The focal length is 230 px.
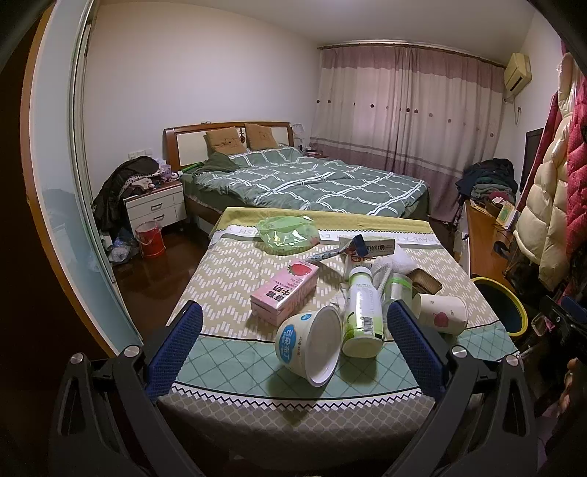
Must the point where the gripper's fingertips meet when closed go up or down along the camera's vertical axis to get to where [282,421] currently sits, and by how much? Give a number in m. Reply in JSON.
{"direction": "down", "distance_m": 0.159}

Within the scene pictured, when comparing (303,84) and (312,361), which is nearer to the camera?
(312,361)

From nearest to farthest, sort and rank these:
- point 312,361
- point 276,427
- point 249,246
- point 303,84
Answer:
point 276,427, point 312,361, point 249,246, point 303,84

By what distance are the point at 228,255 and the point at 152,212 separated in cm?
169.0

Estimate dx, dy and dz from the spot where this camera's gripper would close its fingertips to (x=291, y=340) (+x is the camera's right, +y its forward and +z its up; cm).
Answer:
(0.0, 8.6, -6.6)

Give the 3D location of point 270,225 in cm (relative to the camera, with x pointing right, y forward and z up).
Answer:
(-4.9, 52.1, 3.7)

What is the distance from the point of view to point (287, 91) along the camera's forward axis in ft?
9.304

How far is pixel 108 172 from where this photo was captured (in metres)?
1.563

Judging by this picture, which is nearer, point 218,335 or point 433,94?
point 218,335

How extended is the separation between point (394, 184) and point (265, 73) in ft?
7.465

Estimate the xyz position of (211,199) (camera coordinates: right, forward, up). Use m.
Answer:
(-0.617, 1.650, 0.324)

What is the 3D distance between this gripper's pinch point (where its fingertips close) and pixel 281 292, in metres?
0.194

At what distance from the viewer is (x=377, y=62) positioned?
2396 millimetres

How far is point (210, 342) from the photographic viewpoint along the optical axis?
275 mm

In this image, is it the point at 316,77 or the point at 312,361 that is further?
the point at 316,77

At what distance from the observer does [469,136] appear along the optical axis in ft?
6.624

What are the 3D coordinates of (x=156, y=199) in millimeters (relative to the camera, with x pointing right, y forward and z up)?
(-1183, 1710, 372)

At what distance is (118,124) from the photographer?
4.789 feet

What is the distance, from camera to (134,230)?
162.0 cm

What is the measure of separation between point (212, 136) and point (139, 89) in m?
1.015

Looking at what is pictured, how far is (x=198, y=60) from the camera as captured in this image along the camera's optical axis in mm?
1749

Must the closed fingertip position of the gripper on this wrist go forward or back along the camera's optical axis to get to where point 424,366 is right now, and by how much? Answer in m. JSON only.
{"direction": "back", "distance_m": 0.065}

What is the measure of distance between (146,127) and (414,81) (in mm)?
3382

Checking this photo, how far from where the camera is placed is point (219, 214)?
1.641m

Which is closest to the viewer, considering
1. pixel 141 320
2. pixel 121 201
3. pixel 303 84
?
pixel 141 320

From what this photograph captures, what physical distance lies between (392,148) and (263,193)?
2440mm

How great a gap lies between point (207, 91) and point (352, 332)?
8.958 ft
